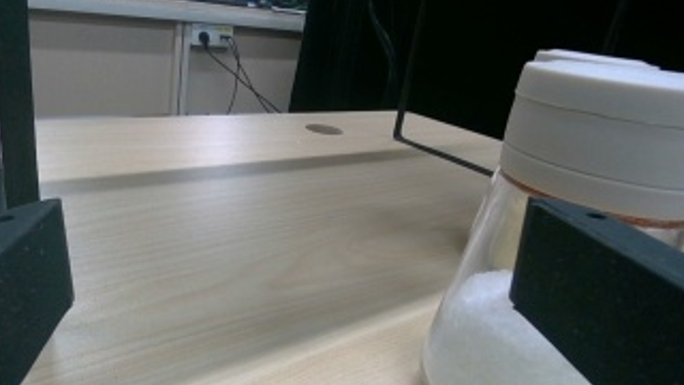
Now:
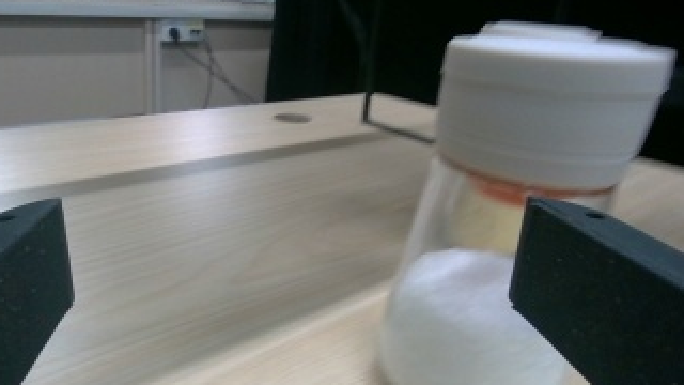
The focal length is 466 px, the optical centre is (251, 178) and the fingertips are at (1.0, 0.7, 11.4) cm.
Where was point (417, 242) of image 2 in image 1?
[473, 260]
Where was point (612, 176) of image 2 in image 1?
out of view
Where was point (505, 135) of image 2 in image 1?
[568, 157]
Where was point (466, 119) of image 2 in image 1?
[532, 140]
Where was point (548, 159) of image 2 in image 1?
[617, 187]
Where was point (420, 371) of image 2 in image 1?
out of view
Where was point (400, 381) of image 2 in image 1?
out of view
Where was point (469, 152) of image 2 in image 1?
[533, 174]
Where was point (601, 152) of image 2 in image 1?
[673, 183]
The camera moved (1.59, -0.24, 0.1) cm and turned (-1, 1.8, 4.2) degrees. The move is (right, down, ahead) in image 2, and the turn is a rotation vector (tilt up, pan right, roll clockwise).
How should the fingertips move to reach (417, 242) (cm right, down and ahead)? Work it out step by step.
In image 1: (473, 260)
Lens distortion: small
With the camera's turn undone = (473, 260) rotated by (1, -1.8, -4.2) degrees = (460, 235)
Shift in x = 460 - 417 = 43 px
Pixels from centre = 460 - 251 = 209 px
Depth = (focal length · move right - pixels from centre · move ahead) / shift = (466 · 1.59 - 209 · 0.1) / 43 = (740.94 - 20.9) / 43 = 720.04 / 43 = 16.7 cm
Right of the camera = (x - centre x) · depth / focal length = (417 - 251) · 16.7 / 466 = 5.9 cm
Down from the camera = (y - centre y) · depth / focal length = (242 - 178) · 16.7 / 466 = 2.3 cm
From the fingertips = (right, down, depth) - fingertips = (5.9, 2.3, 16.7) - (1.0, 0.7, 11.4) = (4.9, 1.6, 5.3) cm
Between the fingers? no
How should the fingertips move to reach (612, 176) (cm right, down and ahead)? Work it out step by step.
In image 1: out of view, so can't triangulate
Estimated depth ≈ 13.4 cm
Right of the camera = (x - centre x) · depth / focal length = (612 - 251) · 13.4 / 466 = 10.4 cm
Down from the camera = (y - centre y) · depth / focal length = (176 - 178) · 13.4 / 466 = -0.1 cm
From the fingertips = (right, down, depth) - fingertips = (10.4, -0.1, 13.4) - (1.0, 0.7, 11.4) = (9.4, -0.8, 2.0) cm
Between the fingers? no
